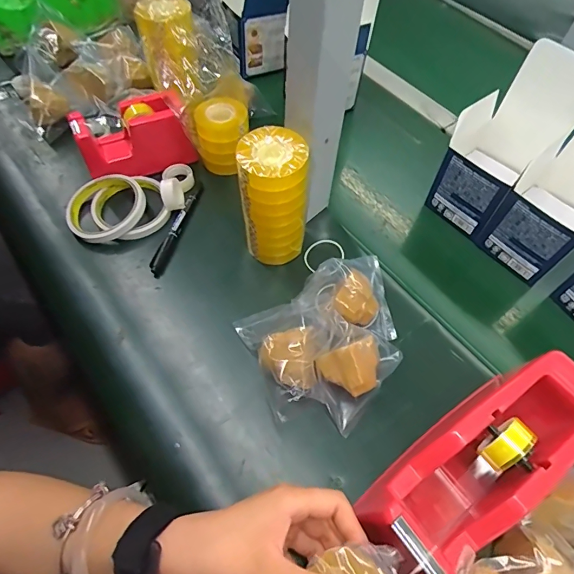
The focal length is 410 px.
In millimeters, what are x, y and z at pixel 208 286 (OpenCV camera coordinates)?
(-86, -1, 449)

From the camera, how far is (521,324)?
1.659ft

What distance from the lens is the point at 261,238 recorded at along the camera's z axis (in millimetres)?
425

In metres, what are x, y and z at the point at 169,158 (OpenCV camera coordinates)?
(-0.146, -0.159, 0.511)

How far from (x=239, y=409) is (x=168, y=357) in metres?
0.086

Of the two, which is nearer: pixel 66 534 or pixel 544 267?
pixel 66 534

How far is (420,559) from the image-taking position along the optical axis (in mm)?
250

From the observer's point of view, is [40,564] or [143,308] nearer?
[40,564]

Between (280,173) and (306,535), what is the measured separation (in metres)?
0.280

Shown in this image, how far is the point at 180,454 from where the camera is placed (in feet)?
1.160

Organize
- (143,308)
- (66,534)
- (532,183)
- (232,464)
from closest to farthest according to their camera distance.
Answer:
(66,534)
(232,464)
(143,308)
(532,183)

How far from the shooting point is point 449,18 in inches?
29.53

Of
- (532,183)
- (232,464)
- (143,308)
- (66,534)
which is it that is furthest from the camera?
(532,183)

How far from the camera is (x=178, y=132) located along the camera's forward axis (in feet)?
1.604

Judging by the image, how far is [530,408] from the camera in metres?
0.314

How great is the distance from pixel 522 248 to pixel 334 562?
1.201ft

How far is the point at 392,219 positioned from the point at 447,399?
0.227 metres

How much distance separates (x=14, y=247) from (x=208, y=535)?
1.895 feet

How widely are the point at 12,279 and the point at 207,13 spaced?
19.34 inches

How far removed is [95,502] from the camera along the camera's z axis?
0.955 feet

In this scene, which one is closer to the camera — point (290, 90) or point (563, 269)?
point (290, 90)

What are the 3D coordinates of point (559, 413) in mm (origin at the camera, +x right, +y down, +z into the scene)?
(205, 95, 310)

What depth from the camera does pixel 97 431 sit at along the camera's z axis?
949mm
